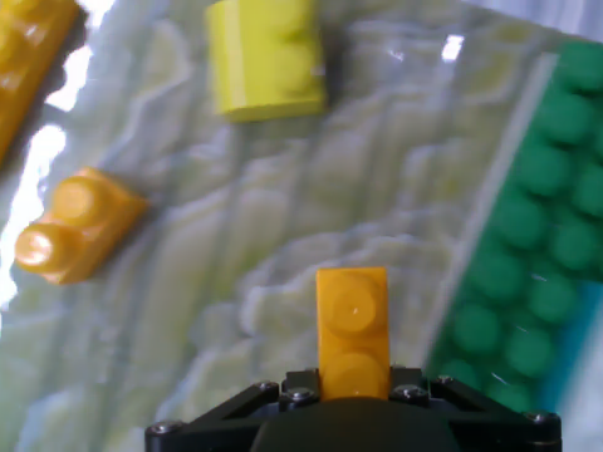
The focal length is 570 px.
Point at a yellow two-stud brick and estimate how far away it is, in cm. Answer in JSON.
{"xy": [266, 63], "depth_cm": 32.2}
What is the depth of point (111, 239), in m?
0.34
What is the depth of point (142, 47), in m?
0.36
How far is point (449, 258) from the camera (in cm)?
36.9
